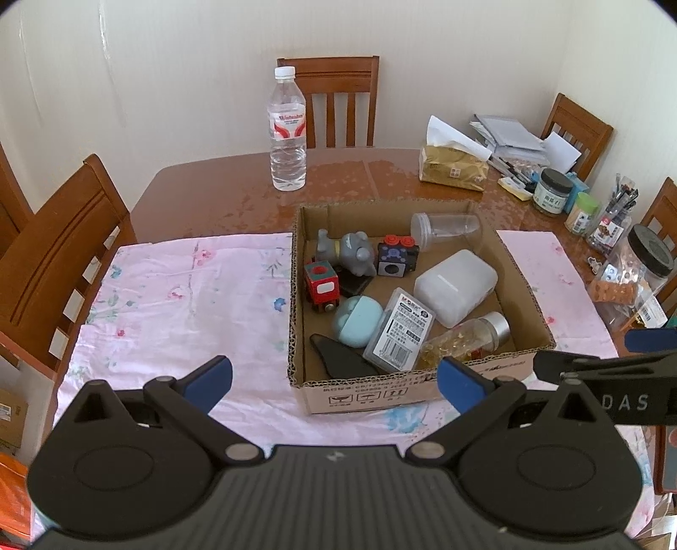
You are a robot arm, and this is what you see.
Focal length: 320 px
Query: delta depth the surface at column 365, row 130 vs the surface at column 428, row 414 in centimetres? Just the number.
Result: 90.1
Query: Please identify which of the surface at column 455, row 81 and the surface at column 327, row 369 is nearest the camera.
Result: surface at column 327, row 369
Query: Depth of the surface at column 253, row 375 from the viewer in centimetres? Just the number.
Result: 31.3
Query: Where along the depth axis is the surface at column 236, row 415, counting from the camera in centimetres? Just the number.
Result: 28.3
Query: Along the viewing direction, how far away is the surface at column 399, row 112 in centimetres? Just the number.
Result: 118.8
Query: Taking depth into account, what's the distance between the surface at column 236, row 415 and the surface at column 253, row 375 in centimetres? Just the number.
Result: 4.7
